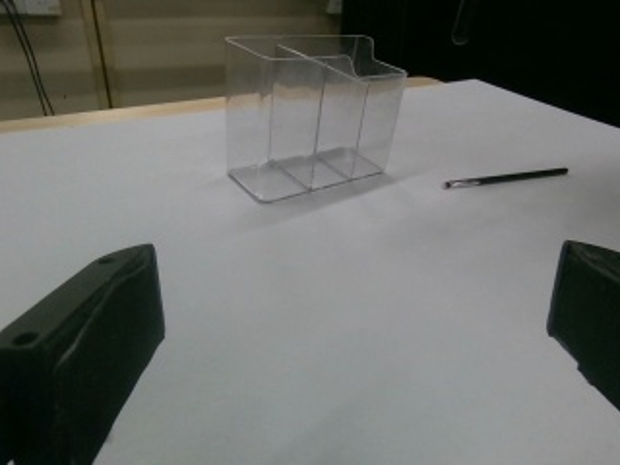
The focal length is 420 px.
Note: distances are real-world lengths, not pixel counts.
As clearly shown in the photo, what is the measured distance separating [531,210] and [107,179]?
33.1 cm

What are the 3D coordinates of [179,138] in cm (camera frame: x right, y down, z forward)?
(-11.8, -8.5, 38.1)

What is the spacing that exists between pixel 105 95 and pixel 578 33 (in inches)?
53.30

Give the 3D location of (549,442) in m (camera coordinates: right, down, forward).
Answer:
(0.100, 0.088, 0.173)

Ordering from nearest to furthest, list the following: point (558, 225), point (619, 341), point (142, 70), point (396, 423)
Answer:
point (619, 341) < point (396, 423) < point (558, 225) < point (142, 70)

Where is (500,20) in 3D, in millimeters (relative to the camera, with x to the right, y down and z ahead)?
(517, -575, 1127)

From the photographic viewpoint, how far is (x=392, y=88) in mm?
314

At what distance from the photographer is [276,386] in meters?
0.18

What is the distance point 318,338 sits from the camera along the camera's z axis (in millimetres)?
207

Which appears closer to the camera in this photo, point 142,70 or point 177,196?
point 177,196

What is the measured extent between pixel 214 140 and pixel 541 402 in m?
0.32

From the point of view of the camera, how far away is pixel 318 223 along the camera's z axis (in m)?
0.29

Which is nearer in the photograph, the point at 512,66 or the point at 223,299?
the point at 223,299

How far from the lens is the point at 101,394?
0.07 m

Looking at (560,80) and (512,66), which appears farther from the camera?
(512,66)

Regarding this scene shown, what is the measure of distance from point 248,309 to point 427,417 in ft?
0.33

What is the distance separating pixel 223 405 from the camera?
173mm

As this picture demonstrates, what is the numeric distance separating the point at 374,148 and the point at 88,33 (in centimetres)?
128.2

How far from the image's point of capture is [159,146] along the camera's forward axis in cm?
36.4

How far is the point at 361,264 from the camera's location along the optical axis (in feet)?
0.84

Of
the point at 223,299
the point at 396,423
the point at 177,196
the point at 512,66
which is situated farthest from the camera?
the point at 512,66

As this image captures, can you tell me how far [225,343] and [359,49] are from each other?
25.9cm

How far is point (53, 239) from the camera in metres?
0.25
